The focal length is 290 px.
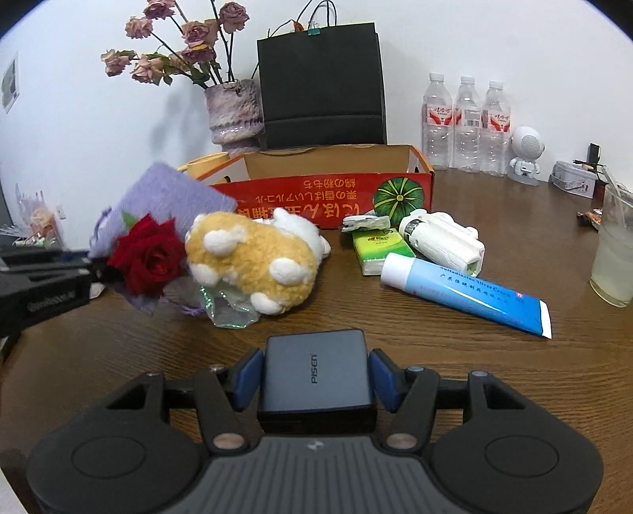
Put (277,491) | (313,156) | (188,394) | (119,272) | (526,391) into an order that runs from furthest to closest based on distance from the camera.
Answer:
(313,156)
(119,272)
(526,391)
(188,394)
(277,491)

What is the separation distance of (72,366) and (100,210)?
117.2 centimetres

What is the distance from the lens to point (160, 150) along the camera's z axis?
78.5cm

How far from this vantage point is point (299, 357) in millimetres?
132

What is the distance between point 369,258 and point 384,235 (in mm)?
47

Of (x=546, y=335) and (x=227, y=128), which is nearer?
(x=546, y=335)

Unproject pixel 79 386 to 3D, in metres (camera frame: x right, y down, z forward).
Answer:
(-0.203, 0.086, 0.178)

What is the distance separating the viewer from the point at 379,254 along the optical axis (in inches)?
10.18

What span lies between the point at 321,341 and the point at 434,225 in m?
0.20

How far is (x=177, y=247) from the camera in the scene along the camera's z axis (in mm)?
186

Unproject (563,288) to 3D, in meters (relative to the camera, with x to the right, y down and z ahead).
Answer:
(0.247, 0.004, 0.220)

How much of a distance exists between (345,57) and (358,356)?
56.4cm

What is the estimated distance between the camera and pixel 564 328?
18.0cm

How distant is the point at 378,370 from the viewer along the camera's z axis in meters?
0.12

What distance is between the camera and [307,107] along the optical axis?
1.714ft

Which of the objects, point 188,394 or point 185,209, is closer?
point 188,394

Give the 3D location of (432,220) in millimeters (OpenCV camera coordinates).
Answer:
(120, -68, 287)

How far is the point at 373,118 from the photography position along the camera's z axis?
0.50 metres

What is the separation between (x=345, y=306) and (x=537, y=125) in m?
0.68

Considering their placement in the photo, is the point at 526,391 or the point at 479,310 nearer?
the point at 526,391

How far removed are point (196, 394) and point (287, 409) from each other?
45 millimetres

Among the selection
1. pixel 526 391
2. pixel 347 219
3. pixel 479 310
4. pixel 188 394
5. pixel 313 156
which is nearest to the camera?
pixel 188 394

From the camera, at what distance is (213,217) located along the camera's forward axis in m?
0.19
